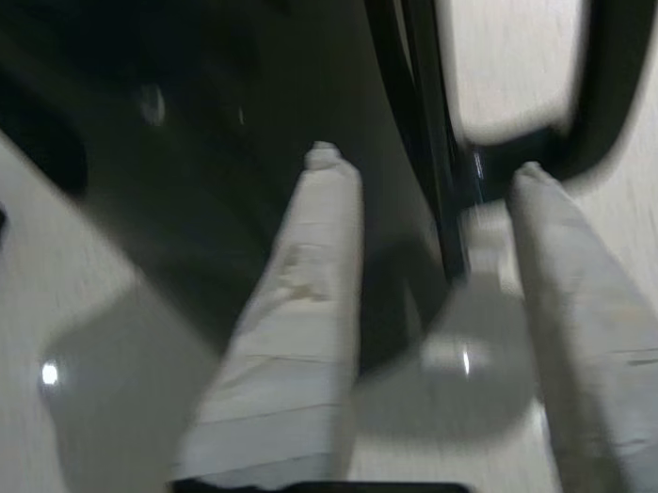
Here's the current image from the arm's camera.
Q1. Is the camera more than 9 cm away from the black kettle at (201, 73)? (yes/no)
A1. Yes.

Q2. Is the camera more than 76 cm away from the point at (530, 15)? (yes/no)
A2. No.

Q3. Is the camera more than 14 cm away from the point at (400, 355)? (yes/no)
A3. Yes.

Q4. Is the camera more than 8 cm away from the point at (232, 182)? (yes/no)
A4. Yes.

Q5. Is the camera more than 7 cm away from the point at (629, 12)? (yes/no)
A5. Yes.

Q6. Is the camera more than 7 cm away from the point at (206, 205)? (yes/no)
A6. Yes.

